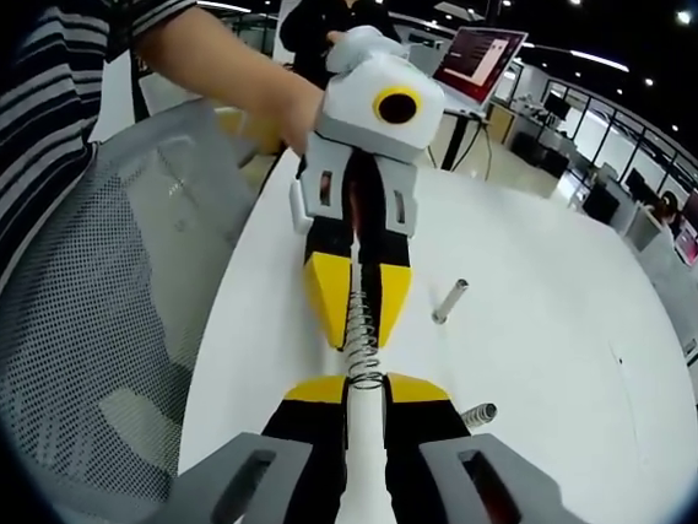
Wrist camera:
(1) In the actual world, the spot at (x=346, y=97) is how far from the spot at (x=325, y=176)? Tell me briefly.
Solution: About 0.05 m apart.
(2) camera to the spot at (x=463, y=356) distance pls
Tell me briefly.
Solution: It's about 0.23 m away.
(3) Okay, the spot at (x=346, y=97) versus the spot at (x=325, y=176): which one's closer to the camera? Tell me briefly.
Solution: The spot at (x=346, y=97) is nearer the lens.
